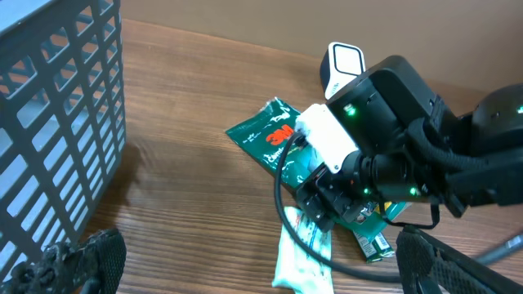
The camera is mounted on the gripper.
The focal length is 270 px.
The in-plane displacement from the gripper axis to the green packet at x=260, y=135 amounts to 0.5 cm to the left and 11.4 cm down.
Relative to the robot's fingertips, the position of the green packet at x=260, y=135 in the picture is higher.
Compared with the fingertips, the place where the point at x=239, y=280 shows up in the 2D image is lower.
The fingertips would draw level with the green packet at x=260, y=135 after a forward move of 36.1 cm.
